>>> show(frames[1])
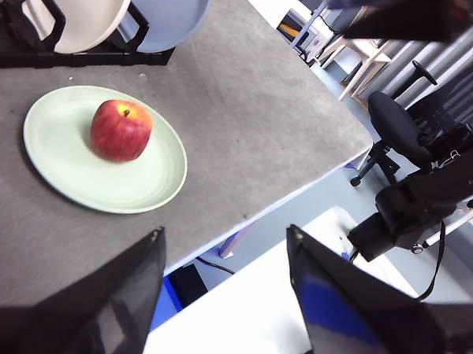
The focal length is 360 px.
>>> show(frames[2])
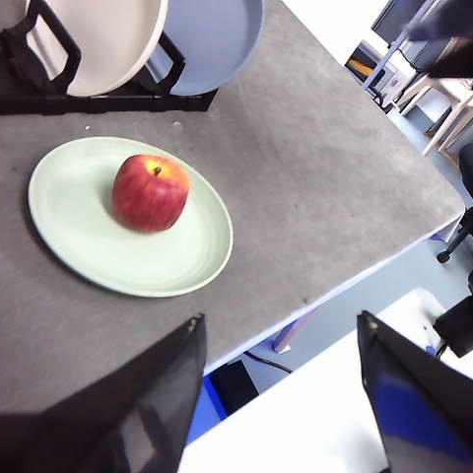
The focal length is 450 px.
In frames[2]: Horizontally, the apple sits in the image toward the left.
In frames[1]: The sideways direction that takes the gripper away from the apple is right.
